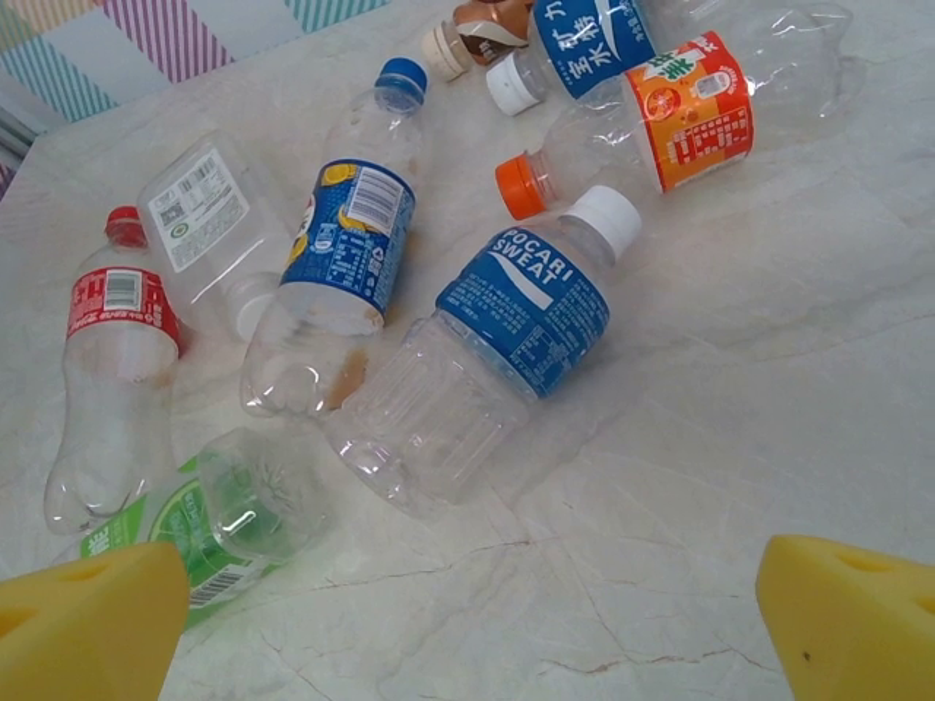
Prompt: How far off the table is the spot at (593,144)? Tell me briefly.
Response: It's 50 mm up.

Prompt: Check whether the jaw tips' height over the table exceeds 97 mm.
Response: yes

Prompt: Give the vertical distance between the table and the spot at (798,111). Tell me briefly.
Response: It's 36 mm up.

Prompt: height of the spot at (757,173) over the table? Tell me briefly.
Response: Its height is 0 mm.

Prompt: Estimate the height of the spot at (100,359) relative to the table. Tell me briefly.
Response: It's 49 mm up.

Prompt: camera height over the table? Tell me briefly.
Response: It's 242 mm up.

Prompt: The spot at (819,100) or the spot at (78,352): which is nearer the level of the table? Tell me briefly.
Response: The spot at (819,100) is lower.

